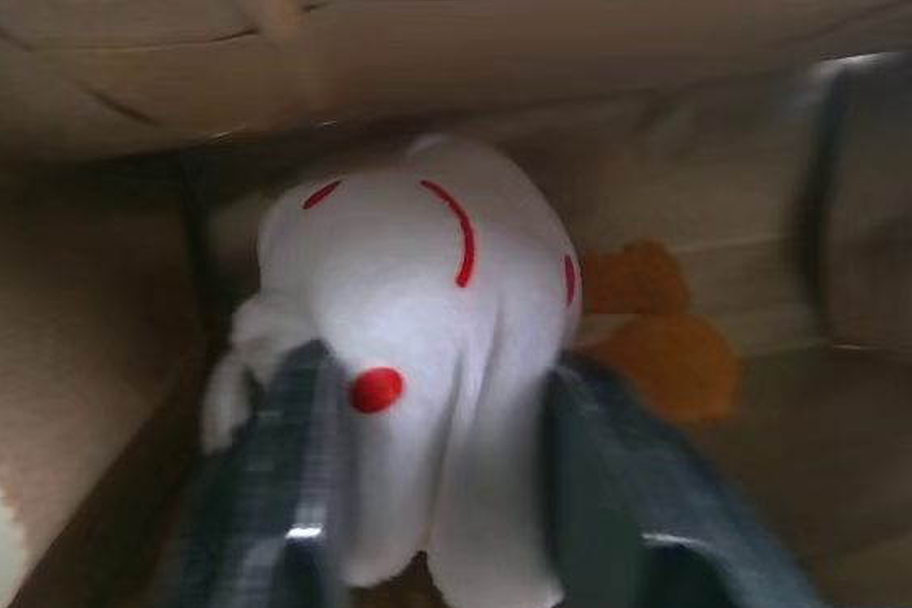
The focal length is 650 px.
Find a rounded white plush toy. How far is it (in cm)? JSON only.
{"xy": [415, 337], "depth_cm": 8.3}
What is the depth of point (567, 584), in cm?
7.6
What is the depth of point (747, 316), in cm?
15.3
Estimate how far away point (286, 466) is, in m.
0.064
